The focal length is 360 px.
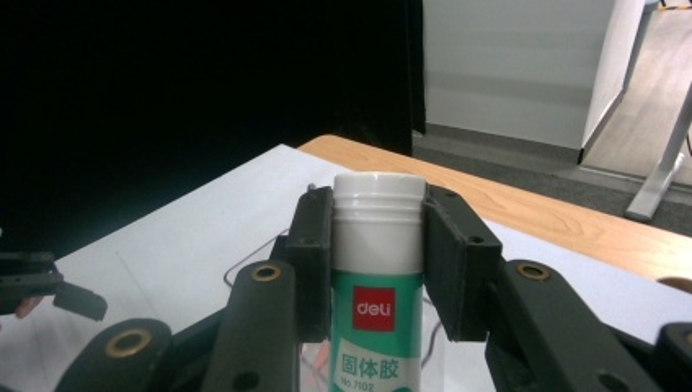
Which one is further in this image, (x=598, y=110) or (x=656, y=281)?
(x=598, y=110)

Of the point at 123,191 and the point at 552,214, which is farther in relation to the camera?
the point at 123,191

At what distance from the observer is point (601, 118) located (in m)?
1.603

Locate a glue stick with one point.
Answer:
(376, 270)

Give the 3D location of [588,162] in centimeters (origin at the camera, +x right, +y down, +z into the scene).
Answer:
(102.5, -13.8, 148.6)

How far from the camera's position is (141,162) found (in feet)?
2.839

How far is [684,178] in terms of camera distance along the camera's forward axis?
1.330 metres

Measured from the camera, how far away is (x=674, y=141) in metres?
1.243

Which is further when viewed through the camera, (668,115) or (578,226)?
(668,115)

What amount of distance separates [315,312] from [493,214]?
38.4cm

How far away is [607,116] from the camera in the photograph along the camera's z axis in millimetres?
1724

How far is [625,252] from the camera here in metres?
0.335

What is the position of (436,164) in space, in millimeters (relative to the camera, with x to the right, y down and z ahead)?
(440, -150, 1712)

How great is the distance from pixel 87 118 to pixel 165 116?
0.551ft

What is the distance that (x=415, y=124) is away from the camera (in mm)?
1936

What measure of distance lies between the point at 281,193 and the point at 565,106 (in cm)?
139.5

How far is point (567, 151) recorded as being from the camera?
1.501 meters

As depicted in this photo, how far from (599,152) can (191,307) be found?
1756mm
